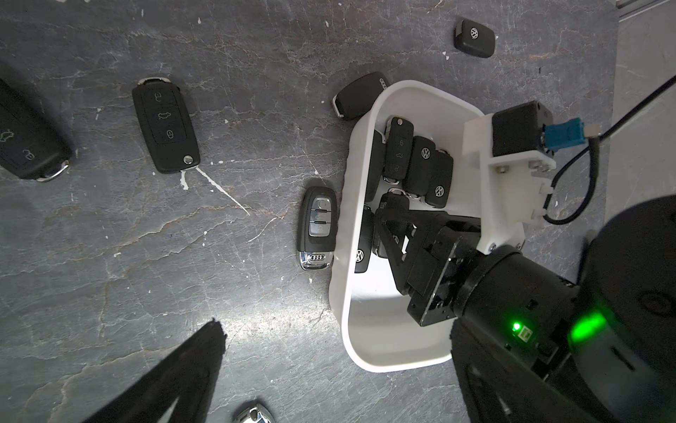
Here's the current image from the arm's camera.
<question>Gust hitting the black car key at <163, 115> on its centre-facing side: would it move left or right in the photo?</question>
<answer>Left</answer>
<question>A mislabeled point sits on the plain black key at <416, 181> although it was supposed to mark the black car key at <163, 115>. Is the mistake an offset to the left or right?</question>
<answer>Right</answer>
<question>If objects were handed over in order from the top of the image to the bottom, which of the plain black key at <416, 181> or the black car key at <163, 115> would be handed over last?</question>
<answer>The plain black key</answer>
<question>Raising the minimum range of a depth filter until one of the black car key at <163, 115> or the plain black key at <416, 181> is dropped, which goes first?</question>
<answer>The black car key</answer>
